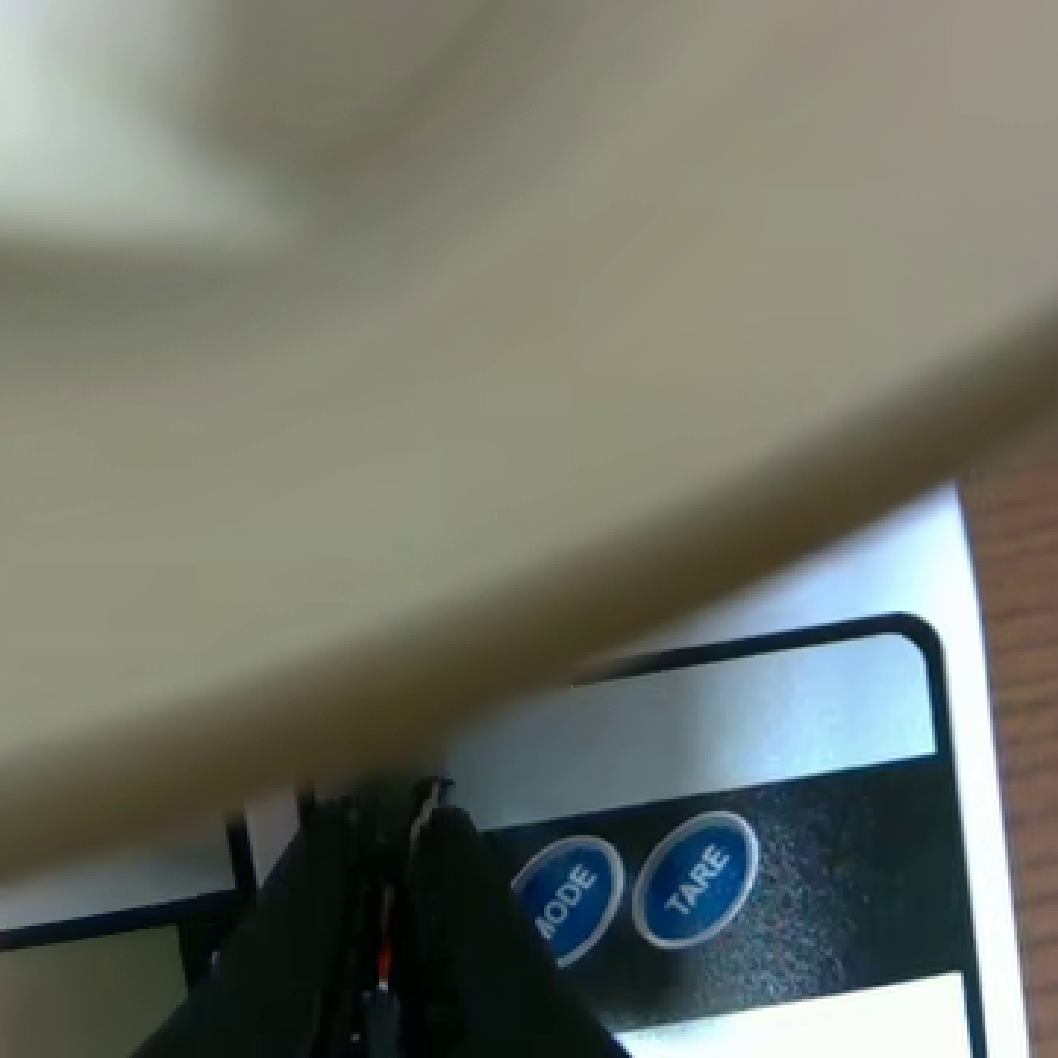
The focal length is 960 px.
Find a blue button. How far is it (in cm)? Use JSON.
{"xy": [695, 886], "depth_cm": 9.8}
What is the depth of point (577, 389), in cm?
9.7
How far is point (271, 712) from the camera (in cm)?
9.6
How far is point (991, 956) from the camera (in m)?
0.100
